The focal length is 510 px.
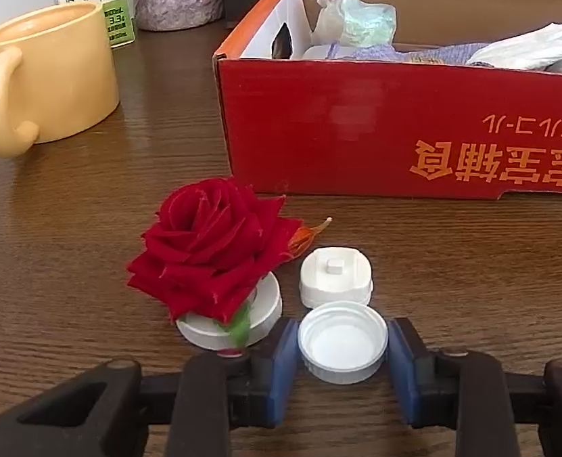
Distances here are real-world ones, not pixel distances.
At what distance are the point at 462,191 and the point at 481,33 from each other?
0.754 ft

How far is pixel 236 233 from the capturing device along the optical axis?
165 millimetres

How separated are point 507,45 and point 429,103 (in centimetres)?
9.0

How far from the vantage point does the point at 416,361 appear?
11.1 cm

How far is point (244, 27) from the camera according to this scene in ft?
0.811

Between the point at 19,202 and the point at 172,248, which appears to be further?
the point at 19,202

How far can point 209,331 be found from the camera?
0.171m

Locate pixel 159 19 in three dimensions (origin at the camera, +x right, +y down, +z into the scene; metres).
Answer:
(-0.138, -0.225, 0.510)

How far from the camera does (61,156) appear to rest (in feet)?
1.007

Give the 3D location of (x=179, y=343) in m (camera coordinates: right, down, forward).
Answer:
(-0.038, 0.042, 0.182)

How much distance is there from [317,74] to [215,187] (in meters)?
0.068

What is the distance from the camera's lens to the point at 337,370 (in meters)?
0.152

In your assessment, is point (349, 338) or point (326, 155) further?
point (326, 155)

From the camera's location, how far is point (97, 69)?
323mm

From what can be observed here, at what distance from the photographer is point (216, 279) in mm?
162

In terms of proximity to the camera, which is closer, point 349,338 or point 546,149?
point 349,338

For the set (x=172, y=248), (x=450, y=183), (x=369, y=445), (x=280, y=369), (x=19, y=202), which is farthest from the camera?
(x=19, y=202)

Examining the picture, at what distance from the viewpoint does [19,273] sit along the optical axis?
0.219 metres

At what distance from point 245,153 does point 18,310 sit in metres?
0.128

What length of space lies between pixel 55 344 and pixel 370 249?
0.449 feet

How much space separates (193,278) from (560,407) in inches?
4.58

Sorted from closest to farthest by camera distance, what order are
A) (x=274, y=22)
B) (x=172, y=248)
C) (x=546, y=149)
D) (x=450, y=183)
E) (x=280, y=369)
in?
(x=280, y=369)
(x=172, y=248)
(x=546, y=149)
(x=450, y=183)
(x=274, y=22)

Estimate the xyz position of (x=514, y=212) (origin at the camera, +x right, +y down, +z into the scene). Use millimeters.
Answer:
(112, -7, 225)
